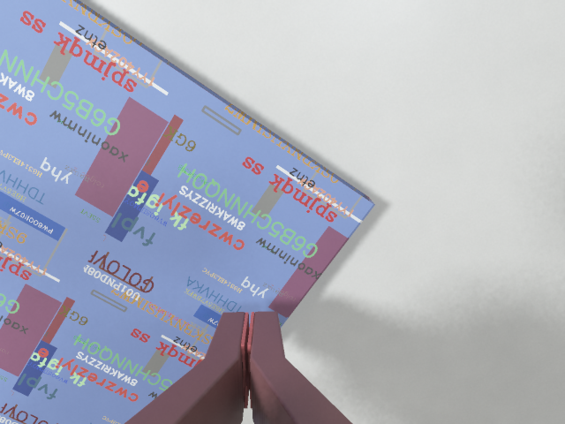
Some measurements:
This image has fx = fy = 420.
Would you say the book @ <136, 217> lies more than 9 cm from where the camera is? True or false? True
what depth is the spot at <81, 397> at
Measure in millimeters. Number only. 161
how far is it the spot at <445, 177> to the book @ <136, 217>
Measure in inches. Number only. 4.2
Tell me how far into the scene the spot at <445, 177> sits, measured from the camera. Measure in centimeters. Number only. 15.0
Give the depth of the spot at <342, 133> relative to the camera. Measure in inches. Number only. 5.7
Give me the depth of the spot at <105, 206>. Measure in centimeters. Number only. 13.8
